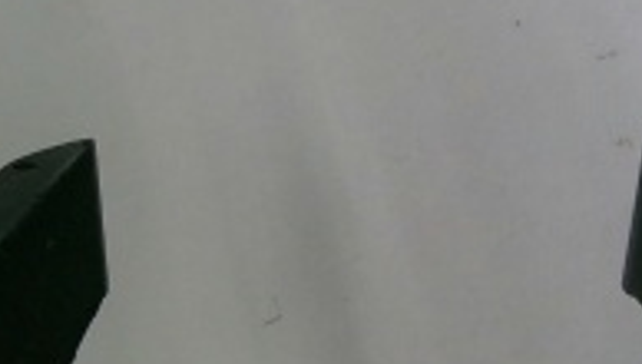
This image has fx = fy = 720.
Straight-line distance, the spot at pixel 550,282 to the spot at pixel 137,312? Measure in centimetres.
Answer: 12.0 cm
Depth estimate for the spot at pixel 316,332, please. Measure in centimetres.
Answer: 20.9 cm
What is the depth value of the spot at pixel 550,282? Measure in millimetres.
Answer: 213 mm
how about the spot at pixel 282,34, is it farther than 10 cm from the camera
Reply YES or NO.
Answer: YES
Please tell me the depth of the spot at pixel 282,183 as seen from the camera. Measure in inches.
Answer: 8.4 in
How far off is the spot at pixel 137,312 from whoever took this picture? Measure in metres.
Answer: 0.207 m
